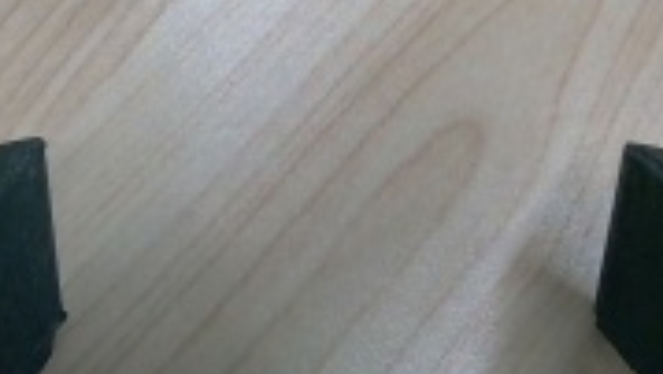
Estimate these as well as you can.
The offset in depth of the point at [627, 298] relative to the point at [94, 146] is -3.6 centimetres.
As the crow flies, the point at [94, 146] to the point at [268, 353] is 3.9 centimetres.
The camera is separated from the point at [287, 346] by 10.1 centimetres.
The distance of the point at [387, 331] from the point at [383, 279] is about 0.7 centimetres.
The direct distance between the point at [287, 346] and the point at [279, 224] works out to 1.7 centimetres.
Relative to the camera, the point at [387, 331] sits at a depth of 10.3 centimetres.
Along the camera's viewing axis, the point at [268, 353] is 10.0 centimetres out.
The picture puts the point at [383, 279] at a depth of 10.6 centimetres.
